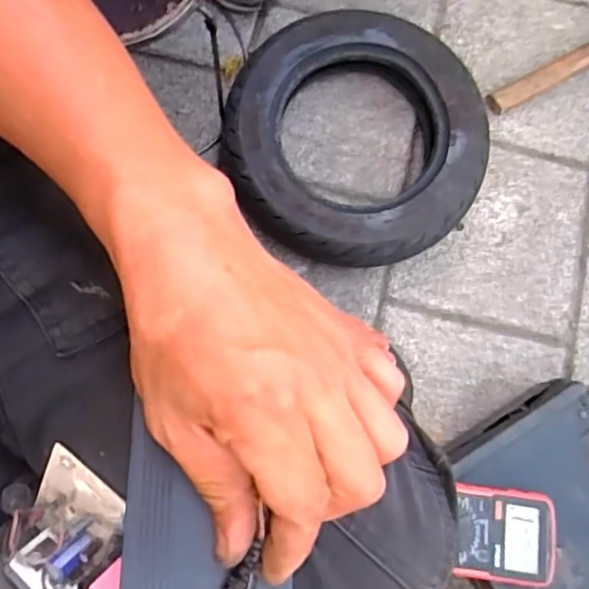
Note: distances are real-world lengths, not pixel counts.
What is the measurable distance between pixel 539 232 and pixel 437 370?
234 mm

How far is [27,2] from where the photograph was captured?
274 mm

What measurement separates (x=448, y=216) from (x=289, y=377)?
22.62 inches

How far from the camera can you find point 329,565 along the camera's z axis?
31.2cm

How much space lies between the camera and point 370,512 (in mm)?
323

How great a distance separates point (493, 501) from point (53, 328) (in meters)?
0.51

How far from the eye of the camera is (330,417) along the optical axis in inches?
10.14

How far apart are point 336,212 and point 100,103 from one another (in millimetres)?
499

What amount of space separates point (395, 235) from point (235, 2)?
386 millimetres

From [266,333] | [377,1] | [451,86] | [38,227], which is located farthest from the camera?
[377,1]

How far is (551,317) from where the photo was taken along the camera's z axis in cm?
82.9

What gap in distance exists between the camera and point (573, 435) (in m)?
0.71

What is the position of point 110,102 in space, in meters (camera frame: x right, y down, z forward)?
(-0.085, -0.088, 0.280)

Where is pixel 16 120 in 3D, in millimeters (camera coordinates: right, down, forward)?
(-130, -81, 284)

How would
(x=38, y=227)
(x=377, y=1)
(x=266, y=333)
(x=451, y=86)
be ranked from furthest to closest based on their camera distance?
(x=377, y=1) → (x=451, y=86) → (x=38, y=227) → (x=266, y=333)

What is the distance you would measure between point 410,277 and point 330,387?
0.59 m

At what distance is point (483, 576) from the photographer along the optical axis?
65.9cm

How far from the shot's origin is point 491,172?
0.84 m

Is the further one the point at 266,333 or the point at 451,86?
the point at 451,86

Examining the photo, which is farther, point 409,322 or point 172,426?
point 409,322

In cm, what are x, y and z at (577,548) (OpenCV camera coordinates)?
(29.8, 26.6, 69.4)

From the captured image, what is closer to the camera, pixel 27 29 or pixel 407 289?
pixel 27 29

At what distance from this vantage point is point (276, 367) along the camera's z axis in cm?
24.1
